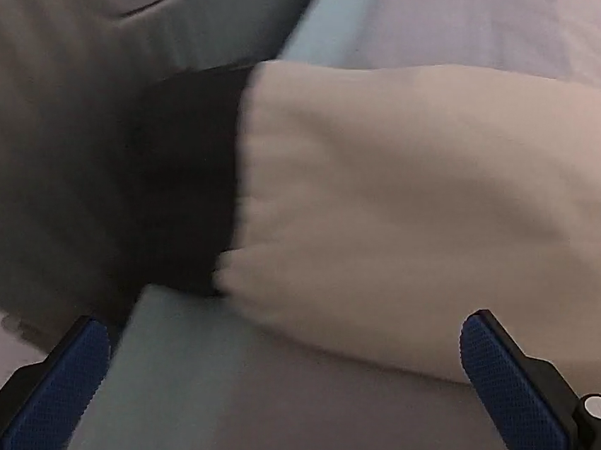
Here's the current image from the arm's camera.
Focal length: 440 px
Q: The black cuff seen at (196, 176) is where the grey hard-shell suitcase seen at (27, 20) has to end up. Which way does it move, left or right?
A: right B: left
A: A
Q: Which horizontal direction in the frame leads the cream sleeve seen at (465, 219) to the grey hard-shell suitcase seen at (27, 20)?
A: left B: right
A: A
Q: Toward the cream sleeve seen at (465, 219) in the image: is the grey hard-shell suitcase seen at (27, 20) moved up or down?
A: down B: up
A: A
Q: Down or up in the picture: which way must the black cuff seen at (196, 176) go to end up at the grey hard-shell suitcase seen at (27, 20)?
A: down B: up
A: B
